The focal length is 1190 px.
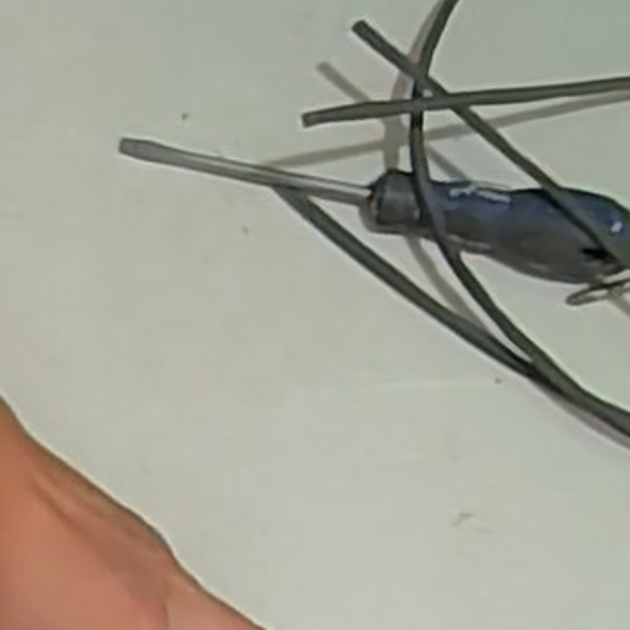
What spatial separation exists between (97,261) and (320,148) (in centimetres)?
10.6

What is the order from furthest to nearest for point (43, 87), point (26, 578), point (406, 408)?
point (43, 87), point (406, 408), point (26, 578)

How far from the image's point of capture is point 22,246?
48.2 centimetres

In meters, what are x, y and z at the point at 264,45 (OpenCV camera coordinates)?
(-0.023, -0.119, 0.530)

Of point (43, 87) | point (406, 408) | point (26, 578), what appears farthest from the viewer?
point (43, 87)

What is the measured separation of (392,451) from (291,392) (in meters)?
0.045

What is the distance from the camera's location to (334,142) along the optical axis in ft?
1.671

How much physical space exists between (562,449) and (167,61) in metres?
0.237

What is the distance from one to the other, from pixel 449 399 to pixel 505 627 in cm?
8.8

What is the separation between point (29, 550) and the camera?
1.118ft

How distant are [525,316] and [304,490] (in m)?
0.114

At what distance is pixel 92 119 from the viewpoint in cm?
51.0

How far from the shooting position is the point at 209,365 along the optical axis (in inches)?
18.31

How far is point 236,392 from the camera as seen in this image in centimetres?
46.1

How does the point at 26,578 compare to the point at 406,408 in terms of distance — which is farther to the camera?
the point at 406,408

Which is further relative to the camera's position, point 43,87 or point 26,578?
point 43,87

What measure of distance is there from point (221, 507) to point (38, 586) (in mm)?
109

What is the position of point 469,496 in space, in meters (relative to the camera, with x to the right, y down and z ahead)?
(0.057, 0.068, 0.449)

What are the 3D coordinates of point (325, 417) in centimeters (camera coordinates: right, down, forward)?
(0.4, 3.9, 45.8)

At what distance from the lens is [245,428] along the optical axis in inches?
17.89

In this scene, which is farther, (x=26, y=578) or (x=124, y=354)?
(x=124, y=354)

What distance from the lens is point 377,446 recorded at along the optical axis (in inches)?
17.91

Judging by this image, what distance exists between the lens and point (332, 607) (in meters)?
0.428
